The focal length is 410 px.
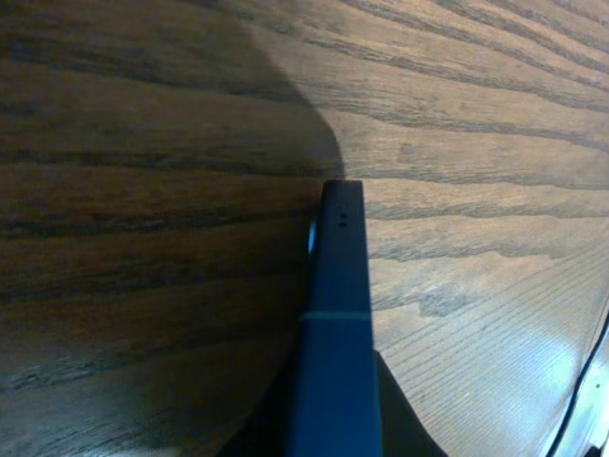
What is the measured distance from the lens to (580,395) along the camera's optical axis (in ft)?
1.105

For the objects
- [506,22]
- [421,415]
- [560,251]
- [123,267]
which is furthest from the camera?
[560,251]

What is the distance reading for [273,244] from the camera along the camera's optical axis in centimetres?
8.3

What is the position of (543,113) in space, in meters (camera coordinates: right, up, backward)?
(0.080, 0.038, -0.130)

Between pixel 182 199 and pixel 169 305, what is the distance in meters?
0.019

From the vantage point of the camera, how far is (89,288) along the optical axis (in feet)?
0.213

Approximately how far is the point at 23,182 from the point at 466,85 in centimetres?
9.4

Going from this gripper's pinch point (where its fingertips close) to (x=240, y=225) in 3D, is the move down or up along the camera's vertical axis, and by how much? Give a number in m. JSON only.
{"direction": "up", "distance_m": 0.034}

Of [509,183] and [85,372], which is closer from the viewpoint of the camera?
[85,372]

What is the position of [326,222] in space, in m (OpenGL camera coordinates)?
(0.004, 0.001, -0.072)

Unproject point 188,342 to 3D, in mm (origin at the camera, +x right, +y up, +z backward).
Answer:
(-21, -21, -79)

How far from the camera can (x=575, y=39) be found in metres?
0.127

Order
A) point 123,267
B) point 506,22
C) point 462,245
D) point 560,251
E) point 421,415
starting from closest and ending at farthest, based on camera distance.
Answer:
1. point 123,267
2. point 506,22
3. point 462,245
4. point 421,415
5. point 560,251

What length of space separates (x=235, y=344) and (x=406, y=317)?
0.190ft

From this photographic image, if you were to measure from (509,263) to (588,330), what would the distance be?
185mm

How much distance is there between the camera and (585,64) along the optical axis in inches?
5.37

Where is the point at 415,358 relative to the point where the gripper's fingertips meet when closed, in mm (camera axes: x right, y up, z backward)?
(30, -10, -40)

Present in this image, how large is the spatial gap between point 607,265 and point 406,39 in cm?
24.9

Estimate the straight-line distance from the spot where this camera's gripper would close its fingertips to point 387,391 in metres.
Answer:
0.023

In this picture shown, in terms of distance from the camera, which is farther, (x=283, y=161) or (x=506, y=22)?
(x=506, y=22)

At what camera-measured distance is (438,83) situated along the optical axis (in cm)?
9.5

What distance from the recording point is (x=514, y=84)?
0.114 metres

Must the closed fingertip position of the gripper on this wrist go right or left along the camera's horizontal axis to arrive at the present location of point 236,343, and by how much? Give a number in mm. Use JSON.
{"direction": "left", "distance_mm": 21}

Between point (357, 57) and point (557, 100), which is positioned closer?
point (357, 57)

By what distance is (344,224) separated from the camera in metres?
0.072

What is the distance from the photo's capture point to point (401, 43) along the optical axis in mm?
84

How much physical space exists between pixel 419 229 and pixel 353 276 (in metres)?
0.057
